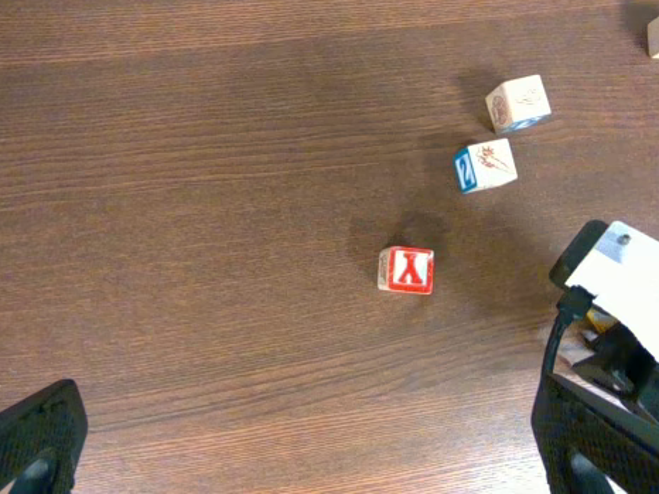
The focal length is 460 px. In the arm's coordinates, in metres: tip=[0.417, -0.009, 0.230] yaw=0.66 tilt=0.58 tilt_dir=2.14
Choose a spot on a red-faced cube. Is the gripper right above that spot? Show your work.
Red-faced cube: at (406, 262)
Where the gripper would land: (290, 327)
Gap right in the image: about 0.077 m
Gap up in the image: about 0.045 m
Image right, in the arm's axes = (cos(yaw), sin(yaw)) = (cos(0.66), sin(0.66)) = (0.790, 0.613)
Image up, in the arm's axes = (-sin(yaw), cos(yaw)) = (-0.613, 0.790)
Move = gap right * image right + gap up * image up = 0.077 * (0.790, 0.613) + 0.045 * (-0.613, 0.790) = (0.033, 0.083) m
Target = tip + move = (0.417, -0.009) + (0.033, 0.083) = (0.450, 0.074) m
Length of the move = sqrt(0.033^2 + 0.083^2) = 0.089 m
Lined up (within 0.02 m)? 0.089 >= 0.02, so no
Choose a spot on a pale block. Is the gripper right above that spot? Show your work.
Pale block: at (485, 166)
Where the gripper would land: (290, 327)
Gap right in the image: about 0.135 m
Gap up in the image: about 0.114 m
Image right, in the arm's axes = (cos(yaw), sin(yaw)) = (cos(0.66), sin(0.66)) = (0.790, 0.613)
Image up, in the arm's axes = (-sin(yaw), cos(yaw)) = (-0.613, 0.790)
Move = gap right * image right + gap up * image up = 0.135 * (0.790, 0.613) + 0.114 * (-0.613, 0.790) = (0.037, 0.173) m
Target = tip + move = (0.417, -0.009) + (0.037, 0.173) = (0.454, 0.164) m
Length of the move = sqrt(0.037^2 + 0.173^2) = 0.177 m
Lined up (within 0.02 m)? 0.177 >= 0.02, so no
